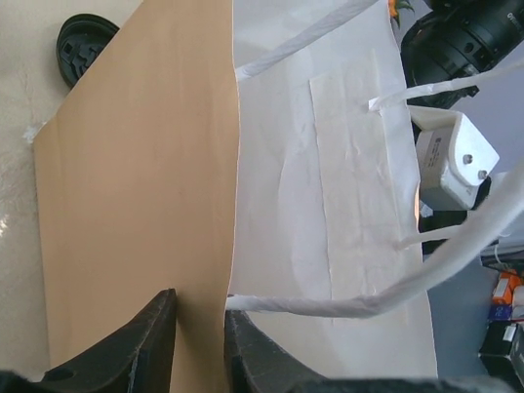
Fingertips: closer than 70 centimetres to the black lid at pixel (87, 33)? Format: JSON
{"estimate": true}
